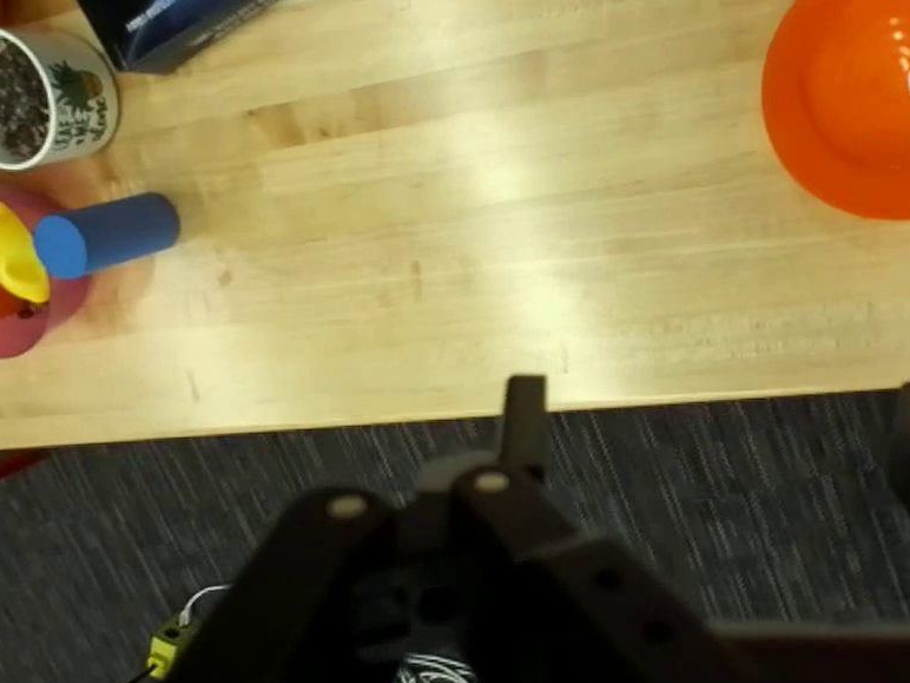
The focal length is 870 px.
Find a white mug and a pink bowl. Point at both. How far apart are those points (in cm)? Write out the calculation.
White mug: at (80, 102), depth ≈ 51.7 cm
Pink bowl: at (4, 339), depth ≈ 58.0 cm
Difference in the image plane ≈ 16.7 cm
Depth difference = 58.0 - 51.7 = 6.3 cm
Straight-line distance = sqrt(difference in the image plane^2 + depth difference^2) = sqrt(16.7^2 + 6.3^2) = 17.8 cm
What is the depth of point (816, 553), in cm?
165.9
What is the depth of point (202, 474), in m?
2.011
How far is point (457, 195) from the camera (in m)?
0.508
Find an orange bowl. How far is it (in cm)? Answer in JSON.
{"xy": [908, 83], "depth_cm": 42.2}
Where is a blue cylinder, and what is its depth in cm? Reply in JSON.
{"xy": [110, 236], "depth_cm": 51.0}
